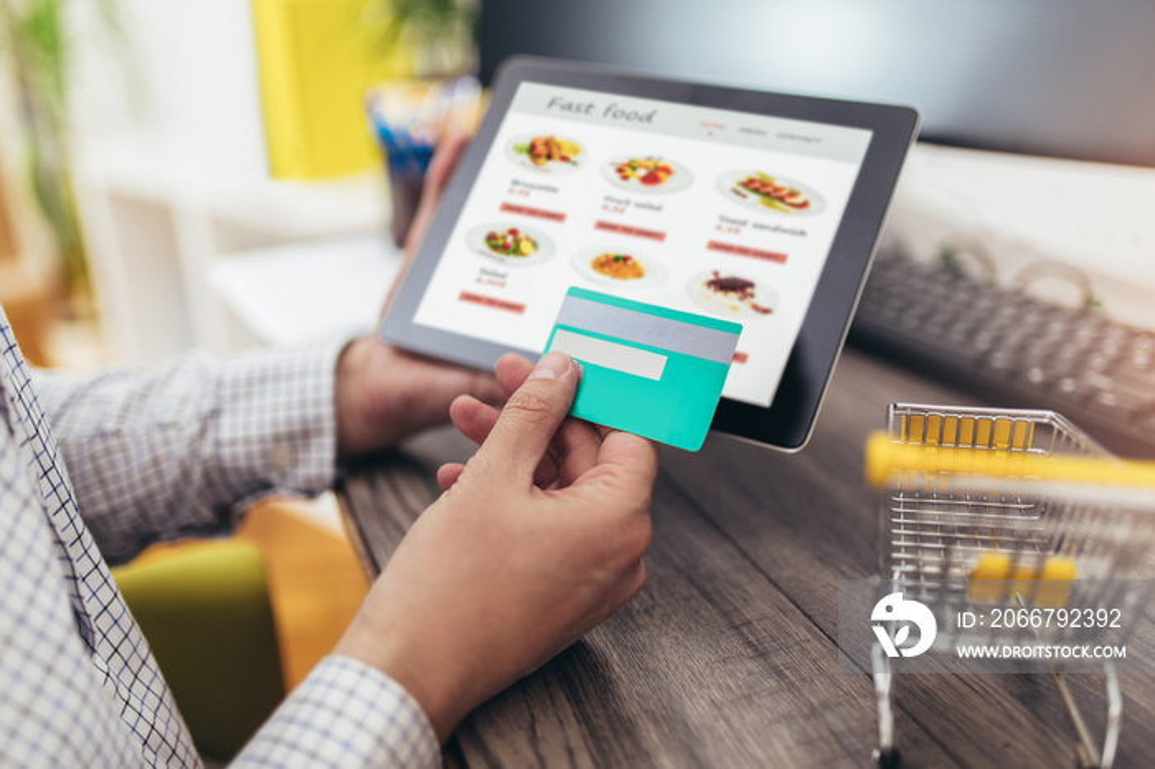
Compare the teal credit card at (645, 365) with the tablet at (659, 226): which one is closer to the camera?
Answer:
The teal credit card.
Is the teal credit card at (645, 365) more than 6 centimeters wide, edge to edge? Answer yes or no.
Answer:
Yes.
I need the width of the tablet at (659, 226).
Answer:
About 22.7 centimeters.
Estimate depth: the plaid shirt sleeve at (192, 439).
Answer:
About 55.7 centimeters.
